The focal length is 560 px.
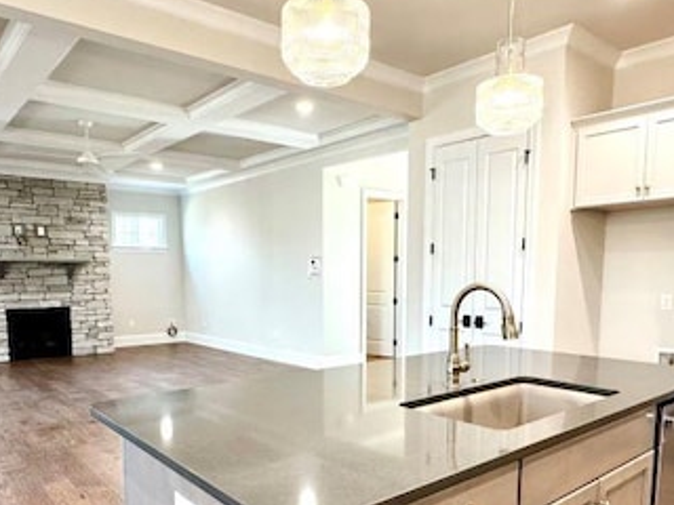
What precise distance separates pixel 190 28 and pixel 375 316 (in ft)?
17.3

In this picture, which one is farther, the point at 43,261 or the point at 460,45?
the point at 43,261

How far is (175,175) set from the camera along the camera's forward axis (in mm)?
8993

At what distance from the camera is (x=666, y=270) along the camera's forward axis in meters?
4.07

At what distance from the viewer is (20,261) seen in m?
8.14

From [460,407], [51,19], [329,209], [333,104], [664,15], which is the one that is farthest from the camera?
[329,209]

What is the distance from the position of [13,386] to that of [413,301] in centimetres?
466

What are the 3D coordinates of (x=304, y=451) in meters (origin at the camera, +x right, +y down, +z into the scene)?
(-0.08, 0.47, 1.27)

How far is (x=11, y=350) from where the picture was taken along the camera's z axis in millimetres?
8022

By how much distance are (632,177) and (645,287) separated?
87 centimetres

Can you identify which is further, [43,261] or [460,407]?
[43,261]

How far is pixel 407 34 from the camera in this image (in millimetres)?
4102

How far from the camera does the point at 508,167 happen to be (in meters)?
4.27

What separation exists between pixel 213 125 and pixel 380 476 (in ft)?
17.2

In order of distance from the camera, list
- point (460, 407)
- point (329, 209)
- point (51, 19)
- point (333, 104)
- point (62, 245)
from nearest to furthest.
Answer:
1. point (460, 407)
2. point (51, 19)
3. point (333, 104)
4. point (329, 209)
5. point (62, 245)

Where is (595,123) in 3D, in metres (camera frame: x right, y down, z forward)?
(1.73, -0.83, 4.04)

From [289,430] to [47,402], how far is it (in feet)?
16.2

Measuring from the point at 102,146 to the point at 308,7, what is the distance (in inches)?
232

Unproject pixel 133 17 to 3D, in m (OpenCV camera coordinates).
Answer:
(-1.15, -1.28, 3.40)

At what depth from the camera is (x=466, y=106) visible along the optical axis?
15.2 ft

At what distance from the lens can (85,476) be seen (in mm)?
3404

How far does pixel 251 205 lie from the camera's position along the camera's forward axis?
330 inches

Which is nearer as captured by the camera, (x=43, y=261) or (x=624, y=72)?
(x=624, y=72)
